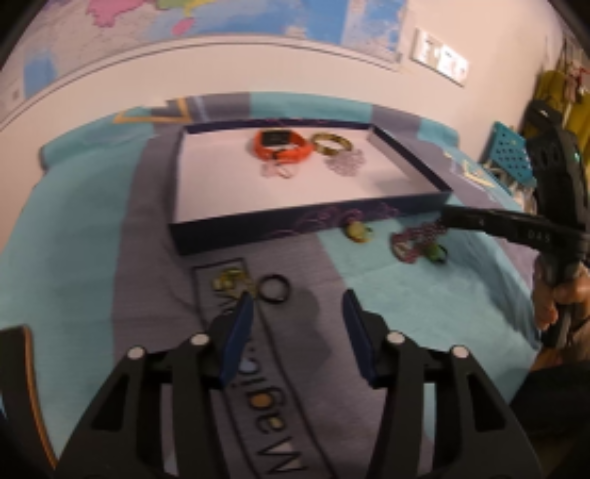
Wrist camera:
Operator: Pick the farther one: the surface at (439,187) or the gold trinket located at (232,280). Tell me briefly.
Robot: The surface at (439,187), I'd say.
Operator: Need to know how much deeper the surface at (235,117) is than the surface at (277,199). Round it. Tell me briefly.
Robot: Depth difference is 13cm.
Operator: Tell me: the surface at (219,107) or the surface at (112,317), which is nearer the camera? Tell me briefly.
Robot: Closer: the surface at (112,317)
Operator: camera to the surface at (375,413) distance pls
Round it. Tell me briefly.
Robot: Estimated at 10cm.
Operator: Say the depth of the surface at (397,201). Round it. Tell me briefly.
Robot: 20cm.
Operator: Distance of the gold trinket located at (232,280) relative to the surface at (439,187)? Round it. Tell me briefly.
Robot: About 26cm, straight-line.
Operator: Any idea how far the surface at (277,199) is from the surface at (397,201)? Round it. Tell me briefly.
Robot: About 11cm apart.
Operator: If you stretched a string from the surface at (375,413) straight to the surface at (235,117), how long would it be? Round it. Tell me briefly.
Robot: Around 41cm.
